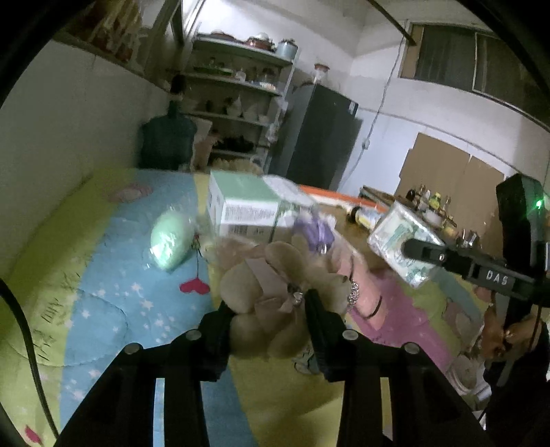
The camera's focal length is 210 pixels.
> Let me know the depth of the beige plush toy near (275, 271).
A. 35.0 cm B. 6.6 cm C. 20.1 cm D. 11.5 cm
D.
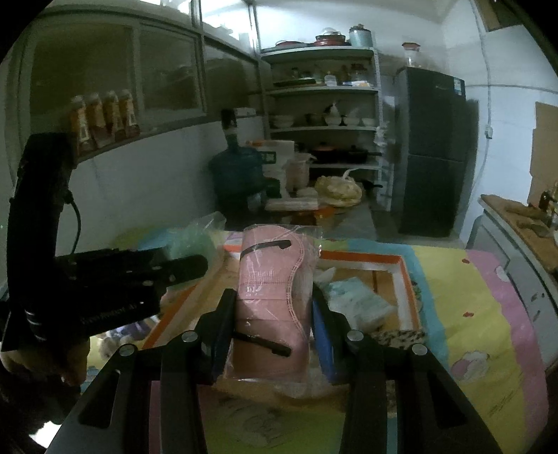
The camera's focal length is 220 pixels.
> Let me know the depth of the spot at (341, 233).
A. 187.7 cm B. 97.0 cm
B.
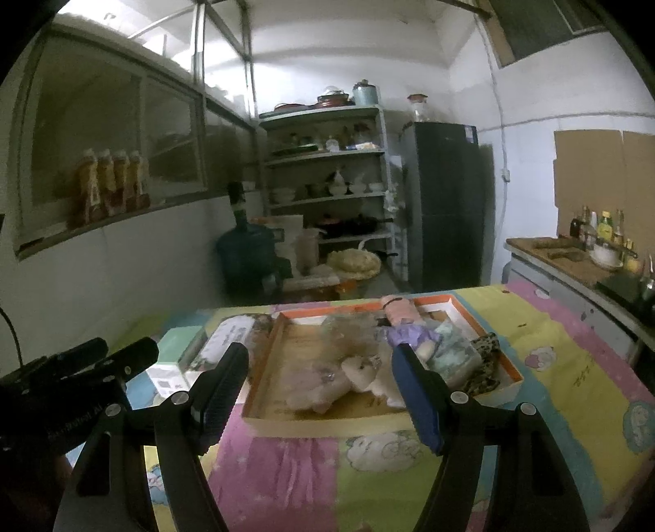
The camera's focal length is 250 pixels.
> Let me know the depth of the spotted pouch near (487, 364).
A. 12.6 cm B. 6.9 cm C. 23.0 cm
C.
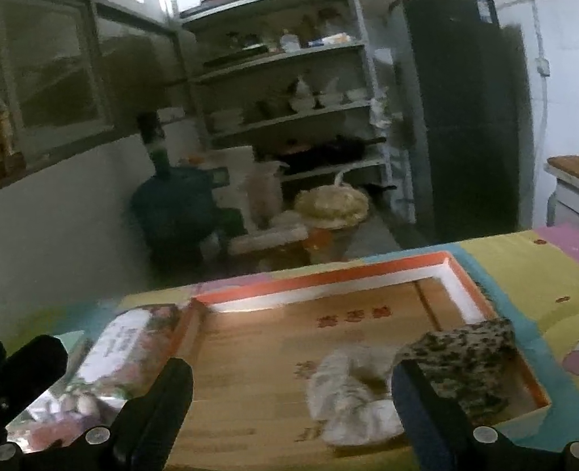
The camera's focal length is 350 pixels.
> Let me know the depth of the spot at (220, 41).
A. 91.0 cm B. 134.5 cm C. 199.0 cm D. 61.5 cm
C.
